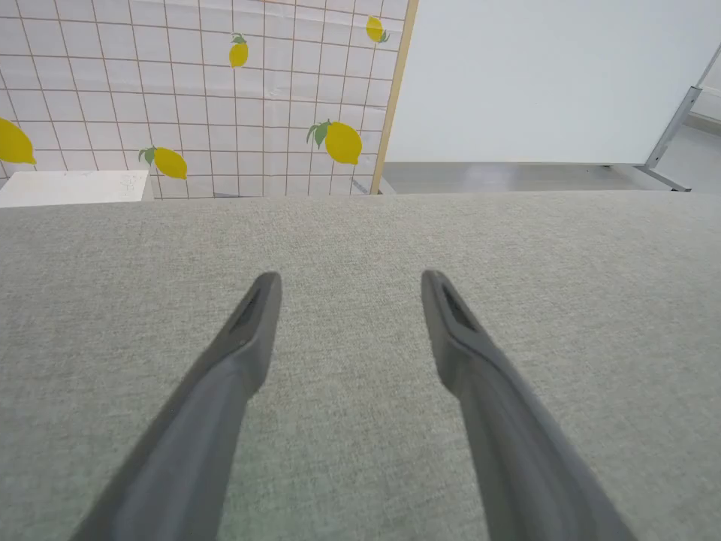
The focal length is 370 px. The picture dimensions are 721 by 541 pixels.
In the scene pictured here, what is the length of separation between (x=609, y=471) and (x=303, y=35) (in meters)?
0.682

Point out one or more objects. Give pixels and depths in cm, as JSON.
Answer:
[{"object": "white board", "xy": [532, 74], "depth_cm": 98.6}]

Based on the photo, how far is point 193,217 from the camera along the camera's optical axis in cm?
21.3

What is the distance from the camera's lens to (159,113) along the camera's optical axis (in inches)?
23.48

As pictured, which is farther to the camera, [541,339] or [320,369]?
[541,339]

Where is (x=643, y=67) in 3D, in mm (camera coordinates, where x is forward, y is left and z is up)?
(1090, -839, 604)

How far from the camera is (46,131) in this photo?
0.554 meters

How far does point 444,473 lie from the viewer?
0.394ft

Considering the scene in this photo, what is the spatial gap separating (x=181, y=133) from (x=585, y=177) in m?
1.323

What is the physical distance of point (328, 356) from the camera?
0.147 meters

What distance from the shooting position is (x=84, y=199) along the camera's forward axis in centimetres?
55.8

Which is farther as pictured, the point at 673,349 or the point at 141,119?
the point at 141,119

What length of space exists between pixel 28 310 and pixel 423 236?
0.665 feet

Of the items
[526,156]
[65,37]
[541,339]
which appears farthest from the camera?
[526,156]

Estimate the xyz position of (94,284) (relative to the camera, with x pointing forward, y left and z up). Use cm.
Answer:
(15.6, 12.0, -0.6)

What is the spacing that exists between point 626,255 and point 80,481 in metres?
0.312

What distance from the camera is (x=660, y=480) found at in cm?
13.1

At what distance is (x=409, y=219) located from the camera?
0.250 m
